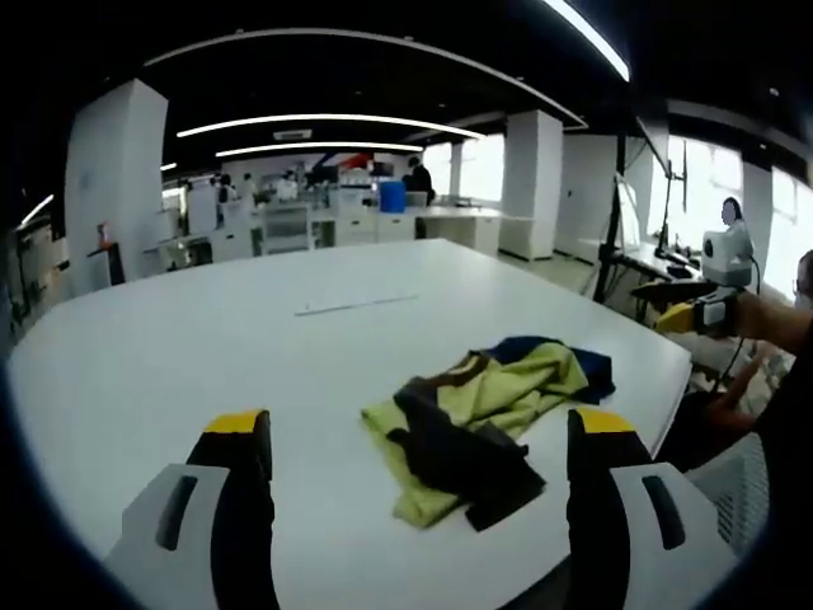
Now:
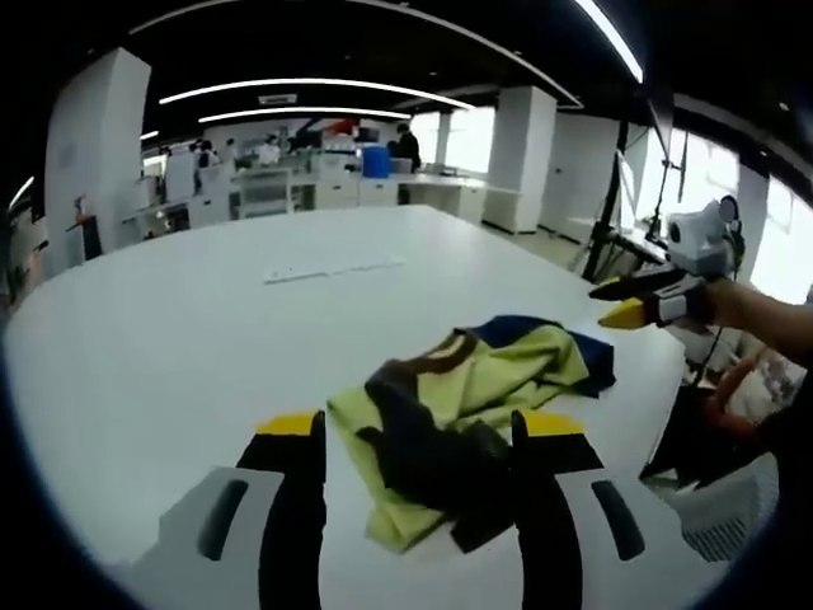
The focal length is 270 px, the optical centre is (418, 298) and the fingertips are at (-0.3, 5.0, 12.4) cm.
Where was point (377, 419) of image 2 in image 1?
[404, 422]
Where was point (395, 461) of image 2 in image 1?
[420, 456]
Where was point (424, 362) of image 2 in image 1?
[445, 378]
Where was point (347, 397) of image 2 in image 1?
[378, 406]
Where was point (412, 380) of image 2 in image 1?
[433, 392]
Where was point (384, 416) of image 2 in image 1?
[410, 420]
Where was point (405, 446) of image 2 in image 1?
[429, 444]
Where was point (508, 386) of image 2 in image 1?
[514, 395]
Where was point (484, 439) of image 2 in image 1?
[494, 437]
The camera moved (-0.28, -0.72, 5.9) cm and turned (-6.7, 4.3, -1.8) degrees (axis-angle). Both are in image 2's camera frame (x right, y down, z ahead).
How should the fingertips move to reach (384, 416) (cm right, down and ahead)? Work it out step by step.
Match in image 1: (410, 420)
Lens distortion: small
With the camera's turn undone = (410, 420) rotated by (6.7, -4.3, 1.8) degrees = (387, 384)
Shift in y = 384 − 416 = -32 px
Pixels from centre = 384 − 298 = 86 px
Depth = (focal length × move down − pixels from centre × move ahead) ÷ shift = (270 × (-0.72) − 86 × 5.9) ÷ (-32) = (-194.4 − 507.4) ÷ (-32) = -701.8 ÷ (-32) = 21.9 cm
Right of the camera ≈ -3.0 cm
Down from the camera ≈ 10.3 cm
From the fingertips = (right, down, depth) − fingertips = (-3.0, 10.3, 21.9) − (-0.3, 5.0, 12.4) = (-2.7, 5.3, 9.5) cm
Between the fingers? no
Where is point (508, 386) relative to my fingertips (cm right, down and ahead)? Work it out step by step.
Match in image 1: (514, 395)
Lens distortion: too large to triangulate
Estimated depth ≈ 26.2 cm
Right of the camera ≈ 9.5 cm
Down from the camera ≈ 9.4 cm
From the fingertips = (right, down, depth) − fingertips = (9.5, 9.4, 26.2) − (-0.3, 5.0, 12.4) = (9.8, 4.4, 13.8) cm
Between the fingers? no
